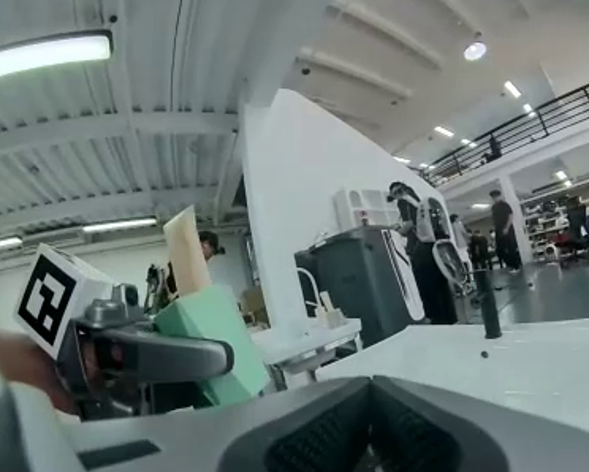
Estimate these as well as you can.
* **camera range to point (429, 89) (m):** 5.71
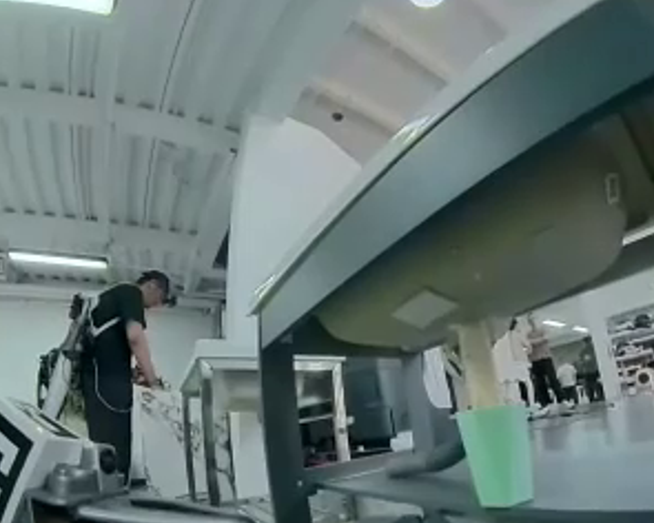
* **camera range to point (160, 220) (m):** 3.99
